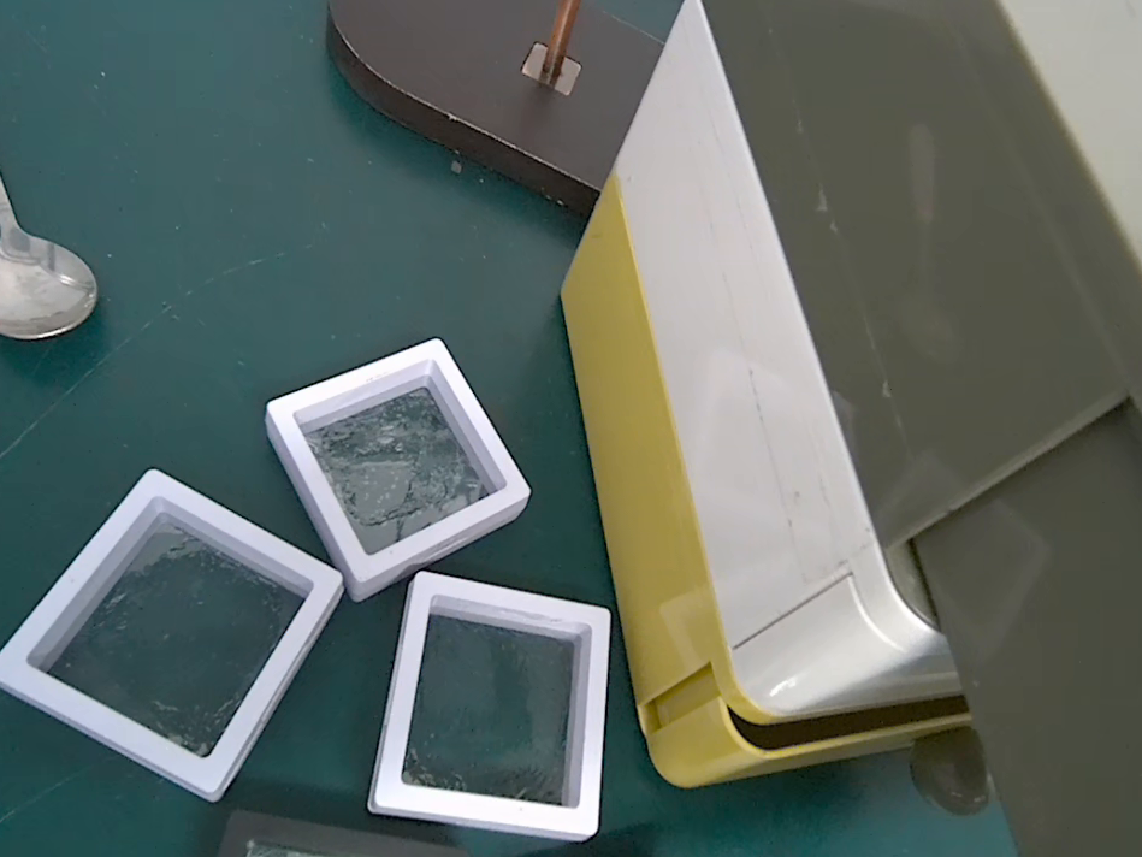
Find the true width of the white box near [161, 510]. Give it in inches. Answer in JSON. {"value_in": 2.8}
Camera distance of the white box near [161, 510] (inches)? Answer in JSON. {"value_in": 10.0}
